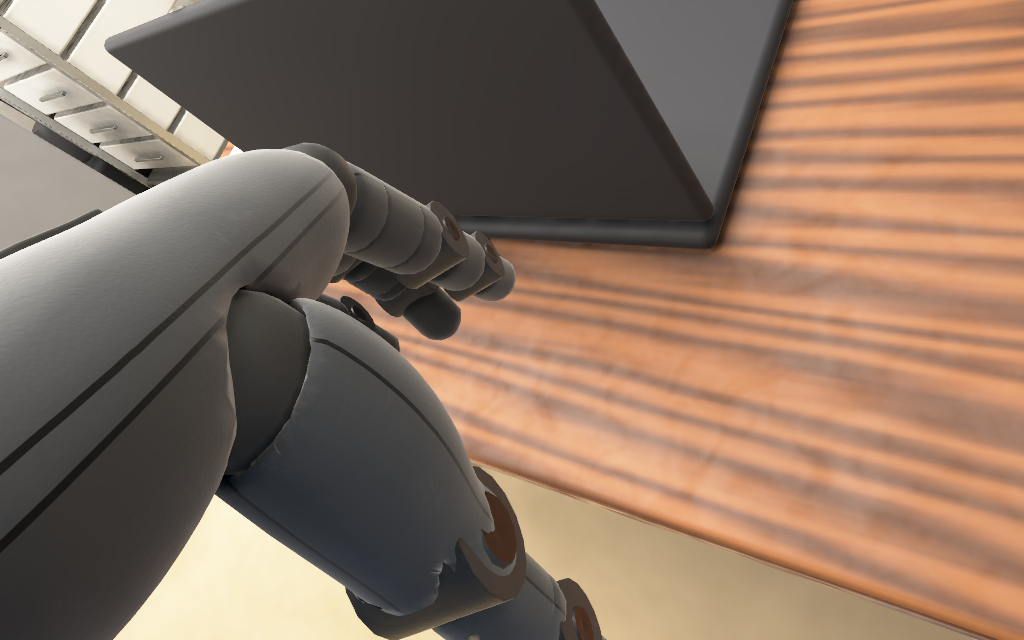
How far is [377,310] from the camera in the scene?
2.150 feet

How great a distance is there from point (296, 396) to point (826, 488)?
35.8 cm

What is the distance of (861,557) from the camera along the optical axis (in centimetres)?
34.5

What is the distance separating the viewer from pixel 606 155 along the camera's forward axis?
16.92 inches

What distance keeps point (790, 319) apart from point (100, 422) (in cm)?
42.0

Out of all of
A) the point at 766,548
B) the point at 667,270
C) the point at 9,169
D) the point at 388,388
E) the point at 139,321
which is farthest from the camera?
the point at 9,169

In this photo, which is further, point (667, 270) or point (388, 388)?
point (667, 270)

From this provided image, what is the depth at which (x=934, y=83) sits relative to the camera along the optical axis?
1.435 feet

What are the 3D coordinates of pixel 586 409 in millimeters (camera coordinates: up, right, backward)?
(-64, 53, -475)

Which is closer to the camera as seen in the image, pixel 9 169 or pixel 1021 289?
pixel 1021 289

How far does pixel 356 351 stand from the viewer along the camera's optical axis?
0.089 m

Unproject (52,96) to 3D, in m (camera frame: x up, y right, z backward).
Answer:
(0.827, -1.701, -2.467)

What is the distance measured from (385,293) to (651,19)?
0.495 meters

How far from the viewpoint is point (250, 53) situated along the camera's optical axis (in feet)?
1.567

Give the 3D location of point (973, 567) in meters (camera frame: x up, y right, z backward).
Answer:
(-0.118, 0.221, -0.319)

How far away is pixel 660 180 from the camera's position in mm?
434

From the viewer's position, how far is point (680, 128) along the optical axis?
1.698 ft

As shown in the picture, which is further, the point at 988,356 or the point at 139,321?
the point at 988,356

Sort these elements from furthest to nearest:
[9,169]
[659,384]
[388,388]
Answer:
[9,169] → [659,384] → [388,388]

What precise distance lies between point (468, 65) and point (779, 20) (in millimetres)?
273

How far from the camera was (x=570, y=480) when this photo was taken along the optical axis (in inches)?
18.00

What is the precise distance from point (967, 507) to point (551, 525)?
39.75 inches

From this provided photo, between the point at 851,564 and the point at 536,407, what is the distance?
22.9 centimetres
